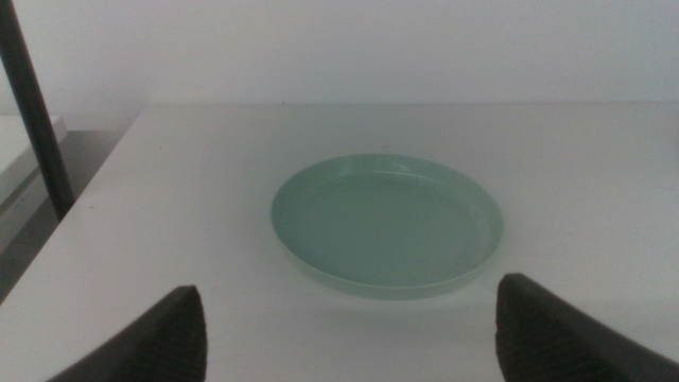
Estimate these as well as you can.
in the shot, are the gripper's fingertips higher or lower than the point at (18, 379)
Higher.
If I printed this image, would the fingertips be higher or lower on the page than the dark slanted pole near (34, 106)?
Lower.
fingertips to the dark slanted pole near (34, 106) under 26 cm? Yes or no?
No.
